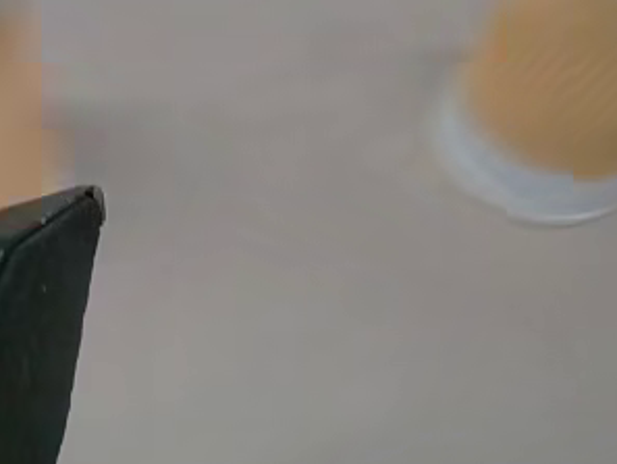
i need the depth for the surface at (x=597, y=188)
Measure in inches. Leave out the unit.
10.4
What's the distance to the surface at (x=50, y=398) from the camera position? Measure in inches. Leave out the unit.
3.3
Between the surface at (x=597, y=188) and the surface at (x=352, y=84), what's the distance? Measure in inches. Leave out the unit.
3.5
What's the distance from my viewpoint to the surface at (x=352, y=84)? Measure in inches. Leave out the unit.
11.3
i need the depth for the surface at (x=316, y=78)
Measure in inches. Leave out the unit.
11.3
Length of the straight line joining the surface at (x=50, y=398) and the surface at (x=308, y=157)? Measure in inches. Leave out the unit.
7.4
